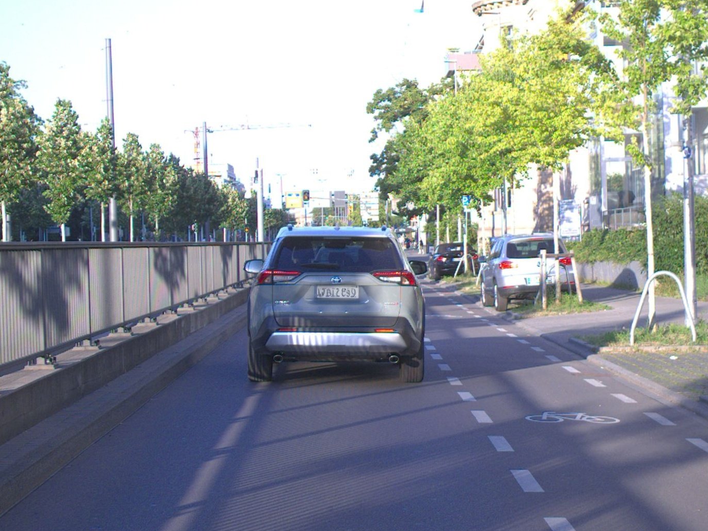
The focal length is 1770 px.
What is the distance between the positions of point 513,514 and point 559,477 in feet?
5.97

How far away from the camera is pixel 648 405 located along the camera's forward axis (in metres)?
16.4

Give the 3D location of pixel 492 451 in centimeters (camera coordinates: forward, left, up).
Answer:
(1273, -100, -133)

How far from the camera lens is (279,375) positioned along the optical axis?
58.9ft

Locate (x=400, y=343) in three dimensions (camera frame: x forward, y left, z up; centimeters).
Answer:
(1734, -45, -75)

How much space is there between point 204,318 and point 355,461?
12.8 meters

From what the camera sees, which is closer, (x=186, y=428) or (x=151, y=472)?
(x=151, y=472)

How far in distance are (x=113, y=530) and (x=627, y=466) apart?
4.17 m

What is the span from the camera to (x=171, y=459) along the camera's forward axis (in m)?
12.2

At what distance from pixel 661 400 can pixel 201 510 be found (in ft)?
26.5

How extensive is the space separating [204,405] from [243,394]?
4.10 ft

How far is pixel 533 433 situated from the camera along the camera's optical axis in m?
13.9

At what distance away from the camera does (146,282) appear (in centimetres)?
2000

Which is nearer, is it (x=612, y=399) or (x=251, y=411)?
(x=251, y=411)

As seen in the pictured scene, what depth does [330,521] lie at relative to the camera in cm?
948

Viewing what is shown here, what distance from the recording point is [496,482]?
11.1 m

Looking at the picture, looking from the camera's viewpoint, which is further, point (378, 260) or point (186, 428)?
point (378, 260)

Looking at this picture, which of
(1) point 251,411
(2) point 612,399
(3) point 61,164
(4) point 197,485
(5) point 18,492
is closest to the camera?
(5) point 18,492

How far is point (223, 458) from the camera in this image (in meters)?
12.2

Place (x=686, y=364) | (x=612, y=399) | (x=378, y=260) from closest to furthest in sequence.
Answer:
(x=612, y=399)
(x=378, y=260)
(x=686, y=364)

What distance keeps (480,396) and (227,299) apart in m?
14.2

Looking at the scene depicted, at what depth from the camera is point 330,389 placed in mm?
17827

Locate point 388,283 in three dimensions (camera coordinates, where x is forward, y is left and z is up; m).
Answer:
(17.38, -0.34, -0.17)
